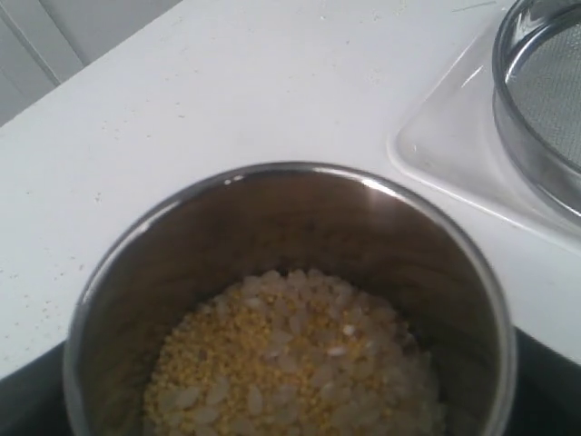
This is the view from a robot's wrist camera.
Query: What's the range from the camera to pixel (454, 56) (cm)? Tell me briefly.
Result: The distance from the camera to pixel (454, 56) is 33.8 cm.
Query: farther from camera: pixel (188, 64) or pixel (351, 132)? Tell me briefly.
Result: Between pixel (351, 132) and pixel (188, 64), the one that lies farther from the camera is pixel (188, 64).
Query: Give me the depth of pixel (515, 66). I need it in cm. Tell me briefly.
Result: In this image, the depth of pixel (515, 66) is roughly 29.7 cm.
Query: Find the distance between pixel (23, 126) and pixel (454, 56). I need it in cm. Tell me briefly.
Result: Going straight from pixel (23, 126) to pixel (454, 56) covers 37.1 cm.
